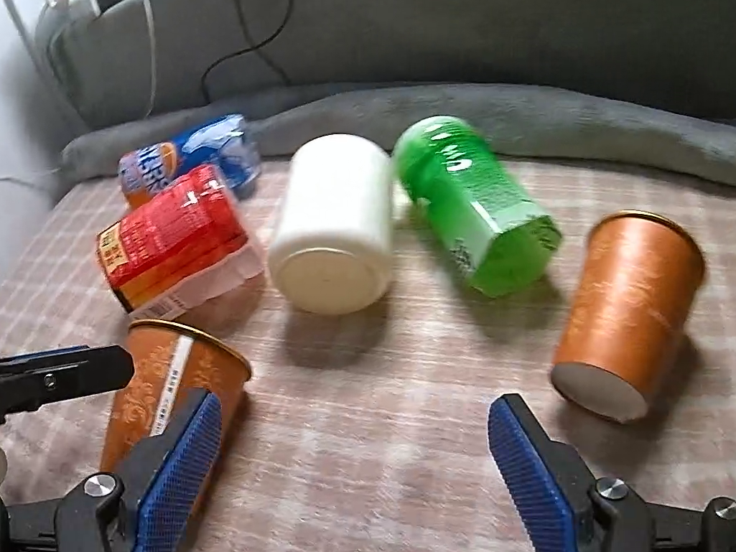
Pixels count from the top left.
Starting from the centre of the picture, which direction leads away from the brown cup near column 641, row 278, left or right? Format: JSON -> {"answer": "left"}
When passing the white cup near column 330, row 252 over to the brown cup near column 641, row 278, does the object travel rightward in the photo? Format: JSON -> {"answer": "yes"}
